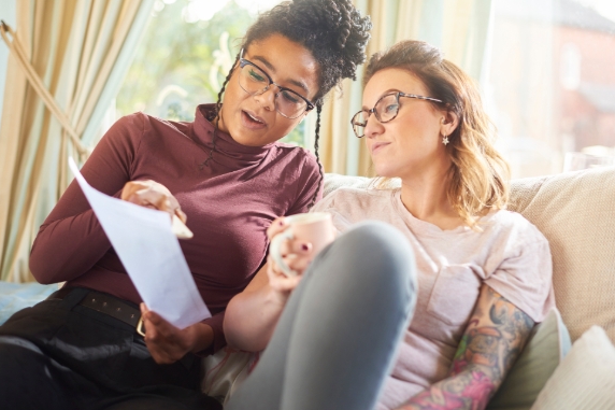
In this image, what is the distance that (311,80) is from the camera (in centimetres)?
148

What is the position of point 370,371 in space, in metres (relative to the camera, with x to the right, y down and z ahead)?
(0.09, 0.24, 0.83)

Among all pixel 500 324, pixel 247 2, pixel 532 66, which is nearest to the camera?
pixel 500 324

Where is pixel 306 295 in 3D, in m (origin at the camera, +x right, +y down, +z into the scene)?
(0.00, 0.14, 0.86)

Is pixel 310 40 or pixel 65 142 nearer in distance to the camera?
pixel 310 40

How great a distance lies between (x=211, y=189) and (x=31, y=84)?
1.77 metres

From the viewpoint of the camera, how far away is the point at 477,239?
1.26 metres

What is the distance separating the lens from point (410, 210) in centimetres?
138

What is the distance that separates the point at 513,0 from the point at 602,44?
17.1 inches

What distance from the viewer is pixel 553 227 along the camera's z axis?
4.44ft

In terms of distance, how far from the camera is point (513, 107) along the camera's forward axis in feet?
8.44

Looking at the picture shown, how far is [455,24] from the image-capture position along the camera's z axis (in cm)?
252

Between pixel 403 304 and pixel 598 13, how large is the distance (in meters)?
2.02

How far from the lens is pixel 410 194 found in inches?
54.8

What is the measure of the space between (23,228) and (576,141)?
2.57 metres

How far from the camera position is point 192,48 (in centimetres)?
332

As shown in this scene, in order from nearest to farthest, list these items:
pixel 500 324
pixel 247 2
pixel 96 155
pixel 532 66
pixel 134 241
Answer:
pixel 134 241
pixel 500 324
pixel 96 155
pixel 532 66
pixel 247 2

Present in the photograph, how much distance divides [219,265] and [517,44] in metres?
1.81

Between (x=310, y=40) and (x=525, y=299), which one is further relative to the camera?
(x=310, y=40)

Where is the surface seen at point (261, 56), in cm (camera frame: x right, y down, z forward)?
(-11, -37, 145)

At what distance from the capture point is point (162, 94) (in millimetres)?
3320

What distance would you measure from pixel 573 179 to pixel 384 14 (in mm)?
1648

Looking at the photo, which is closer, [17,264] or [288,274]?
[288,274]
